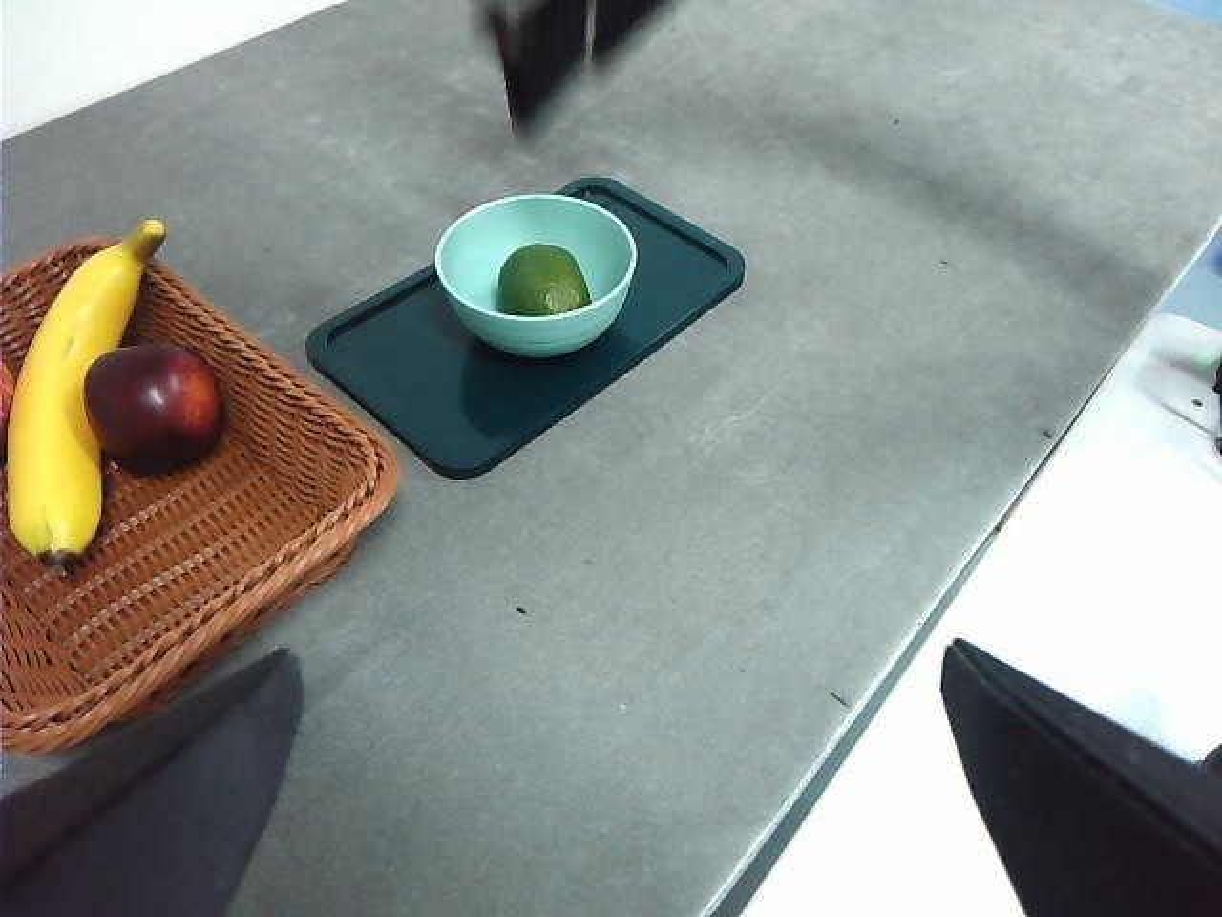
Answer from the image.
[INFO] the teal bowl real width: 4.6 in
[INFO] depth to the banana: 17.1 in
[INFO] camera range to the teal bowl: 21.5 in
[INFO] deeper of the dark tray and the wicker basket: The dark tray
